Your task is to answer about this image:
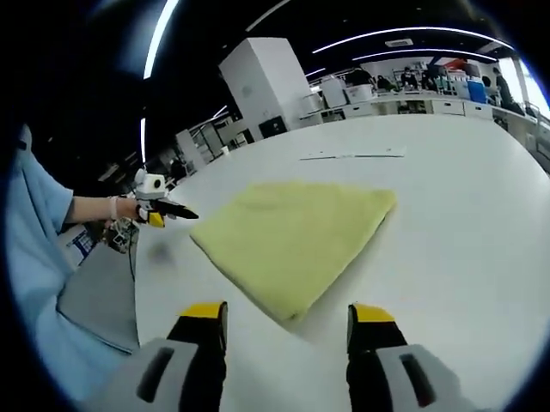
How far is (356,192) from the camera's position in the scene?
0.258 m

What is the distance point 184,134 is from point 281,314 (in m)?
6.451

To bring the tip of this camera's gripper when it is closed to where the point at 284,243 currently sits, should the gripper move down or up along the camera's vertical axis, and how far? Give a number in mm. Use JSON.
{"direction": "up", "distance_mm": 25}

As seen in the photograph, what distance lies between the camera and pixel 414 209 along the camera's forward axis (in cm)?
18.7

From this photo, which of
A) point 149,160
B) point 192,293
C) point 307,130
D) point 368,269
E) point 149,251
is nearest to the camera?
point 368,269

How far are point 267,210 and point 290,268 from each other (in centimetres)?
15.3

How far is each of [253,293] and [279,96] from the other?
2917 millimetres

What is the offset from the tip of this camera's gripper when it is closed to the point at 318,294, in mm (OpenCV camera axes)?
(19, 12, 23)

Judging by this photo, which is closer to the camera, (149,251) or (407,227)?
(407,227)

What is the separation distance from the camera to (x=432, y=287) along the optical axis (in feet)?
0.353

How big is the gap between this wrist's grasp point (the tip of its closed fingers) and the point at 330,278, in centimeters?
4.4

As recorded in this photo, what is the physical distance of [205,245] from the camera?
313mm

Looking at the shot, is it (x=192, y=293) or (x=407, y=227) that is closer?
(x=407, y=227)

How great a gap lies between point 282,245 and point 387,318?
169 mm

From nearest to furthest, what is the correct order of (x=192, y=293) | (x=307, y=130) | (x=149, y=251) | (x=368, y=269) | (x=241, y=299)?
(x=368, y=269) < (x=241, y=299) < (x=192, y=293) < (x=149, y=251) < (x=307, y=130)

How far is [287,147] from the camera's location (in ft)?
2.476

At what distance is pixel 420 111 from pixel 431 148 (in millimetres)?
4531

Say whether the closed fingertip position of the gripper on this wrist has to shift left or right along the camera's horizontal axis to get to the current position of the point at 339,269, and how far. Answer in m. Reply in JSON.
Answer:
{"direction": "right", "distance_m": 0.040}

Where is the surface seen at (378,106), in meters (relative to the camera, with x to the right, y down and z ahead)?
(1.254, -1.532, 1.837)

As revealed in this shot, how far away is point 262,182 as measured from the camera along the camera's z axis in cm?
47.3

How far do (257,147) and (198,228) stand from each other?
91.0cm

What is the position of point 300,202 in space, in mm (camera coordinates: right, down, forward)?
(26, -30, 303)

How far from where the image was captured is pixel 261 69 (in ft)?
6.689

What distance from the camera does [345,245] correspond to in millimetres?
184

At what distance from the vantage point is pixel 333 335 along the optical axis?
11.9cm

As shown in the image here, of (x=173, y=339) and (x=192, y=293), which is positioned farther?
(x=192, y=293)

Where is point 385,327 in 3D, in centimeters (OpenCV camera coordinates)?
(5.0, 5.3, 6.8)
